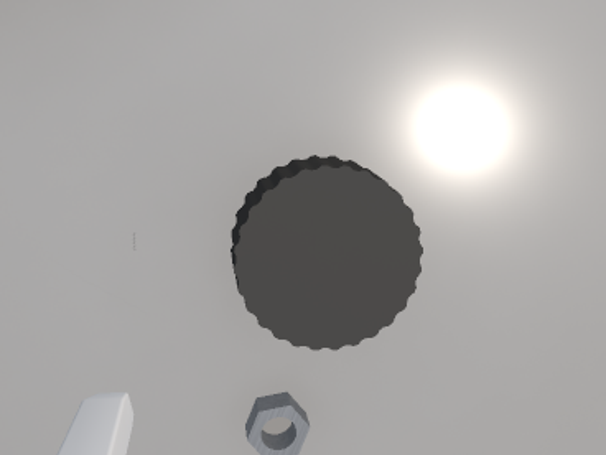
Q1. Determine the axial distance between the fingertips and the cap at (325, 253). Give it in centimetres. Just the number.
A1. 7.3

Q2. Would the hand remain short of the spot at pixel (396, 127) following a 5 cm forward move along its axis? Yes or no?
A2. yes

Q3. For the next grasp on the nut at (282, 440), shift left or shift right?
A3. left

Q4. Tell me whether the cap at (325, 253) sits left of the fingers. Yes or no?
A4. yes

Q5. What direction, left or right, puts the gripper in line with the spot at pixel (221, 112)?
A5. left

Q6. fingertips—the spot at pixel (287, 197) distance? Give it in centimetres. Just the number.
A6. 8.6

